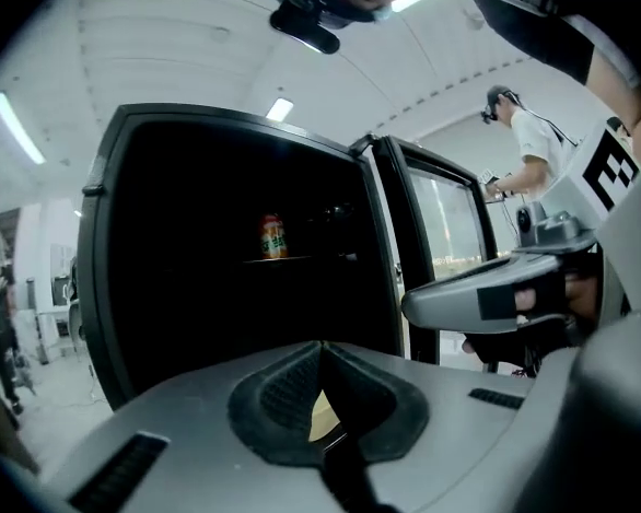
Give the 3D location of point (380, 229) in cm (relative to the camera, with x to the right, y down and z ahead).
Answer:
(9.8, -4.6, 26.3)

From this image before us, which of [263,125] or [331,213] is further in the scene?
[331,213]

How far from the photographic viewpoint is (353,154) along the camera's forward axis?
26.7 centimetres

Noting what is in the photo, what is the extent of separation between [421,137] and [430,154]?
2.835m

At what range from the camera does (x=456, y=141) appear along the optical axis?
169.5 centimetres

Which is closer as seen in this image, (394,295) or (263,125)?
(263,125)

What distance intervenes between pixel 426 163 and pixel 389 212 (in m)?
0.138

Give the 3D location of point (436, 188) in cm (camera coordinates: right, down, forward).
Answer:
(23.4, -13.9, 28.2)

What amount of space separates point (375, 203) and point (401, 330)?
22.1 centimetres

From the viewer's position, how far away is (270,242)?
1.125ft

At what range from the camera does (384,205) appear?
0.274 metres

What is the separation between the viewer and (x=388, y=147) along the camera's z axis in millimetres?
235

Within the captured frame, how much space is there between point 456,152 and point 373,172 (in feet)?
8.878

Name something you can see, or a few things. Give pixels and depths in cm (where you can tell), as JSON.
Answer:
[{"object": "container", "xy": [274, 237], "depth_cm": 34.7}, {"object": "open mini fridge", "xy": [213, 259]}]

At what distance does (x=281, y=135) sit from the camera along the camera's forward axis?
0.190 m

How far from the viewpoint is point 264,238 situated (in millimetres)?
342

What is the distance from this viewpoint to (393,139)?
231 mm
